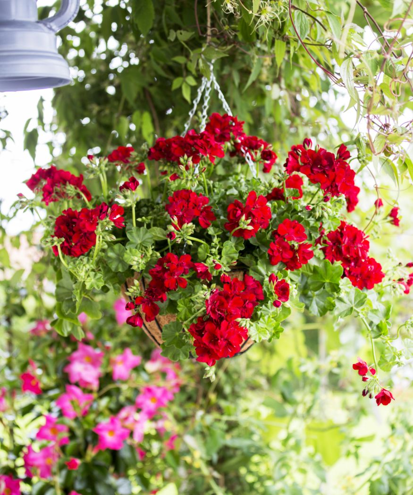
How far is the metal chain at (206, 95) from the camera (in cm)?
87.4
